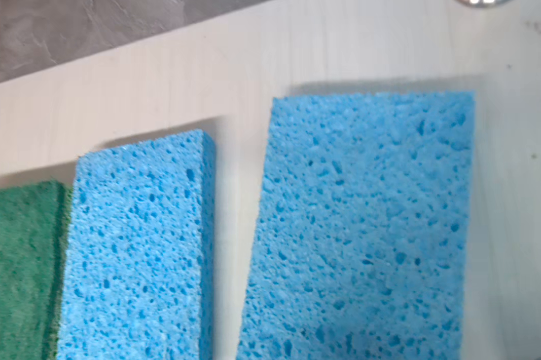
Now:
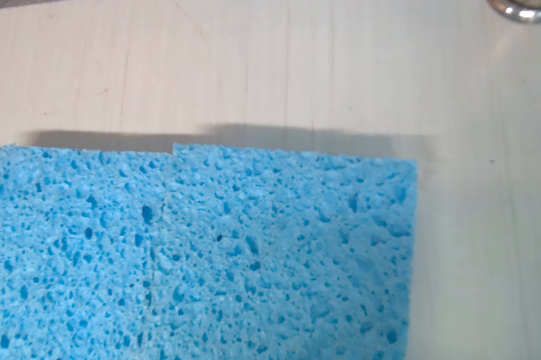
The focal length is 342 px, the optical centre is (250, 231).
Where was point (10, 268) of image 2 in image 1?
[102, 234]
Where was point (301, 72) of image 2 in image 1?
[304, 73]
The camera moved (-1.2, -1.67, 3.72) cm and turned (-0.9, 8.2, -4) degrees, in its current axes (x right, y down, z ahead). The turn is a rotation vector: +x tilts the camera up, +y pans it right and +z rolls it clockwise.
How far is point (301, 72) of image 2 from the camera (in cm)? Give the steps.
In image 1: (304, 73)
Lens distortion: small, but non-square pixels can throw off triangulation
Depth by eye ≈ 13.2 cm
